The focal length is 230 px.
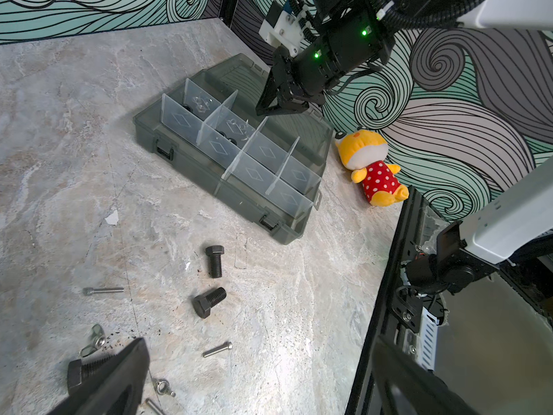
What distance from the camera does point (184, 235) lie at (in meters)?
0.326

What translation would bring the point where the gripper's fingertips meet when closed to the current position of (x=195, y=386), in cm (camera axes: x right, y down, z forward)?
(-8.5, 13.6, 15.8)

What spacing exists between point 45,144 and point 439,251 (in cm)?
62.6

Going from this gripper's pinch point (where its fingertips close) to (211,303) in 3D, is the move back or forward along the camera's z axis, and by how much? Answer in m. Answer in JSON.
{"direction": "forward", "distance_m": 0.193}

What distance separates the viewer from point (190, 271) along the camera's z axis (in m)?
0.307

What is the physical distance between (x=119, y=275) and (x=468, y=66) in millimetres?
747

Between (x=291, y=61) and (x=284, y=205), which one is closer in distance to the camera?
(x=291, y=61)

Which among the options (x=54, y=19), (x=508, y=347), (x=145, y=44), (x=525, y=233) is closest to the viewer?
(x=525, y=233)

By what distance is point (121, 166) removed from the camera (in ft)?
1.076

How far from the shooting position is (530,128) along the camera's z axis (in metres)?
0.545

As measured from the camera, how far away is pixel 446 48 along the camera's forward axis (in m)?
0.533

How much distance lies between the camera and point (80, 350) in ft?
0.723

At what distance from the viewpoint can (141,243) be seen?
0.962 feet

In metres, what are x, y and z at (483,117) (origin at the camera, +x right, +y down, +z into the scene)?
(0.468, -0.192, 0.568)

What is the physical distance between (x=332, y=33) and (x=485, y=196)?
61.5 cm

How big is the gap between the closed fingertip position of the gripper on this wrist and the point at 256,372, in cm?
24.3

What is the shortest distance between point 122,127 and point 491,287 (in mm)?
919

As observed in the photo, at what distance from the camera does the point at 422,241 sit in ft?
1.960

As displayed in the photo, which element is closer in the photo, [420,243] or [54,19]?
[54,19]

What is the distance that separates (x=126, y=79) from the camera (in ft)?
1.333

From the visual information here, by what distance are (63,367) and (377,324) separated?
43.8cm

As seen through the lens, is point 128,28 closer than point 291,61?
No

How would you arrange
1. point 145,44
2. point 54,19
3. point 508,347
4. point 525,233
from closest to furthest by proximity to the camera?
point 525,233, point 54,19, point 145,44, point 508,347

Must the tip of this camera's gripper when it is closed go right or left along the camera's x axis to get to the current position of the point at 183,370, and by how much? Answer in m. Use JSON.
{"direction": "left", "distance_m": 0.100}

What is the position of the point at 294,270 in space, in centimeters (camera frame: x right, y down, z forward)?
(2.8, 9.8, 38.7)

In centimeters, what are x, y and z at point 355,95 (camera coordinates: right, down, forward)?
(21.2, -28.6, 66.1)

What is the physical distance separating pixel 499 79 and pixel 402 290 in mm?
464
